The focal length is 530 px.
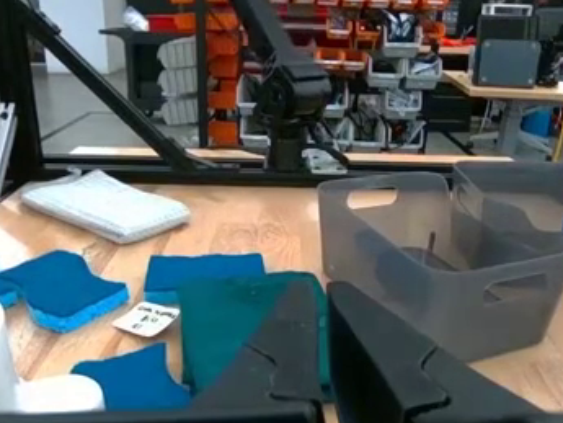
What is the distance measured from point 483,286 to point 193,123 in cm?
257.7

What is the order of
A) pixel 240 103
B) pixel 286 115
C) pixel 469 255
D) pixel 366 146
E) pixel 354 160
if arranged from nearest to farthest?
pixel 469 255 → pixel 286 115 → pixel 354 160 → pixel 366 146 → pixel 240 103

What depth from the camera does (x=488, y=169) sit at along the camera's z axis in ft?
1.862

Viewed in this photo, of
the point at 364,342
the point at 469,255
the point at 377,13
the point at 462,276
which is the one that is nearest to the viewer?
the point at 364,342

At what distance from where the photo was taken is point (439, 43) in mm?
2198

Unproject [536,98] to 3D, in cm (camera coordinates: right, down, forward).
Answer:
(100.1, -44.3, 206.9)

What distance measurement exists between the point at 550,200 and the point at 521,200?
0.034m

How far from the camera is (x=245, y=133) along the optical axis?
2.692 m

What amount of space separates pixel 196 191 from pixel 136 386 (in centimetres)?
39.5

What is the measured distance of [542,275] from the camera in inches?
14.33

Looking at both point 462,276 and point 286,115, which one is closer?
point 462,276

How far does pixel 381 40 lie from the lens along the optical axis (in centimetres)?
210.6

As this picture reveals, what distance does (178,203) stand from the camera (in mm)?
608

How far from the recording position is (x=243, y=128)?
8.743 ft

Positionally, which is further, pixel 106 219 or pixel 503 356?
pixel 106 219

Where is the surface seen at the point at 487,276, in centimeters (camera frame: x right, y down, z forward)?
(13.4, 4.3, 34.5)

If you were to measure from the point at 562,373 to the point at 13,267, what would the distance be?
1.468 ft

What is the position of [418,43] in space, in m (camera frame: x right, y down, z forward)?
(0.551, -0.676, 2.120)

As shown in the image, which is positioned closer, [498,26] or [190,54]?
[498,26]

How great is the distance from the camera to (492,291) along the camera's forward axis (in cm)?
35.2

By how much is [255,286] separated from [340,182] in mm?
148

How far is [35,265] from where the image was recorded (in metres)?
0.465
